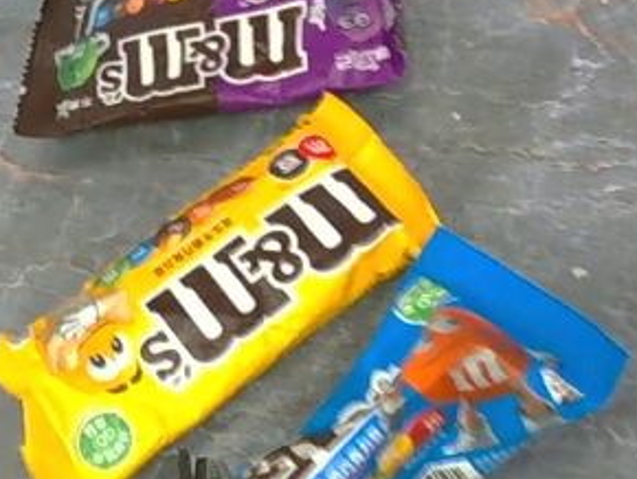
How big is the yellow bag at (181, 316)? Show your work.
Actual span ≈ 12.9 cm
Opposite edges: (24, 441), (390, 152)
Apparent span = √((390 - 24)² + (441 - 152)²) = 466 px
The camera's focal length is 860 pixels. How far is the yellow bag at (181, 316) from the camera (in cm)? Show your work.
Distance = focal length × actual span / apparent span = 860 × 12.9 / 466 = 23.8 cm
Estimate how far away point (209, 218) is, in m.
0.242
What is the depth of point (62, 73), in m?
0.297
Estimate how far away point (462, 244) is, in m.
0.215
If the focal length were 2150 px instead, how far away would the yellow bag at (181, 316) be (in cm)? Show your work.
Distance = focal length × actual span / apparent span = 2150 × 12.9 / 466 = 59.5 cm
